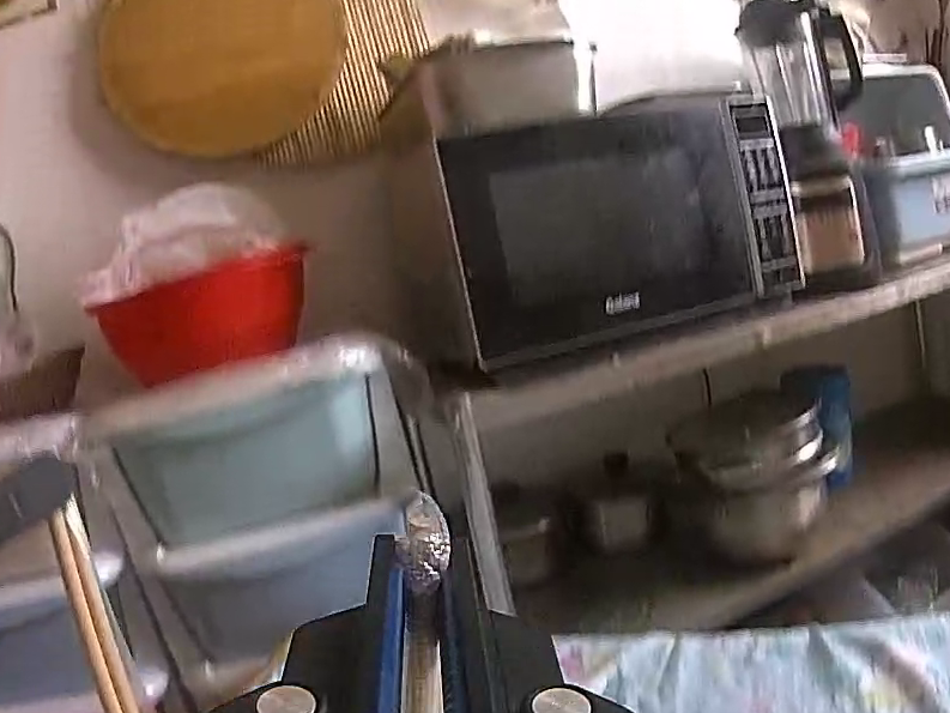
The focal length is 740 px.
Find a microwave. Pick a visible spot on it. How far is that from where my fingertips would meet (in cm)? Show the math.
Where the fingertips would meet: at (424, 582), depth ≈ 12.9 cm
Microwave: at (548, 239), depth ≈ 79.9 cm
Forward = object depth − fingertip depth = 79.9 − 12.9 = 67.0 cm
Right of the fingertips ≈ 14.2 cm
Down from the fingertips ≈ -19.2 cm
Distance = √(forward² + right² + down²) = √(67.0² + 14.2² + (-19.2)²) = 71.1 cm
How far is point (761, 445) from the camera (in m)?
0.89
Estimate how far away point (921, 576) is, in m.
0.97
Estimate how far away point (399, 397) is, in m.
0.85
